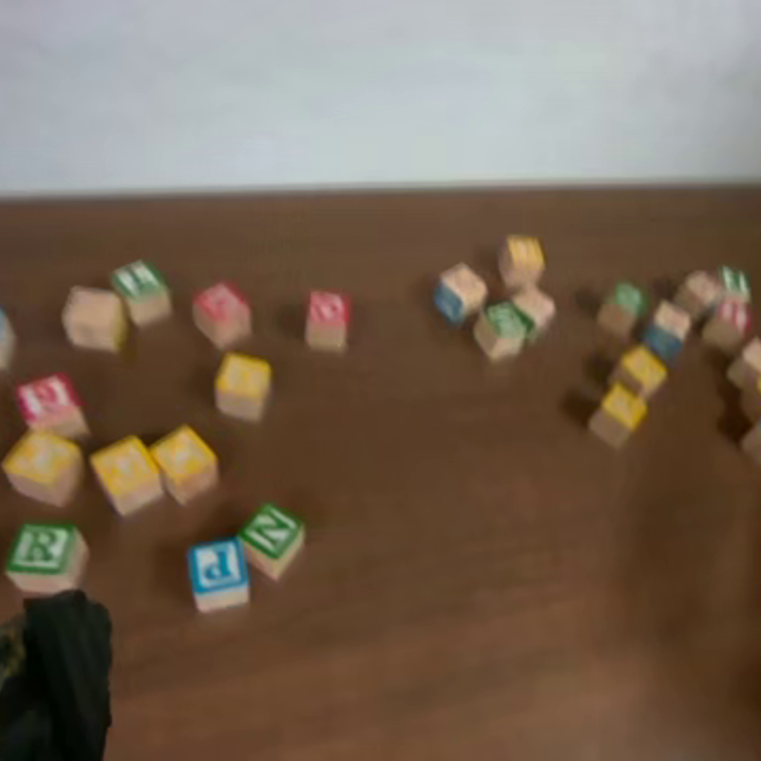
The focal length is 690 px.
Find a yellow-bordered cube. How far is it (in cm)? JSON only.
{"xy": [39, 457], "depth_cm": 41.6}
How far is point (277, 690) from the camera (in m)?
0.399
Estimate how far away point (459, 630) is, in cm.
44.4
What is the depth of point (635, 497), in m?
0.536
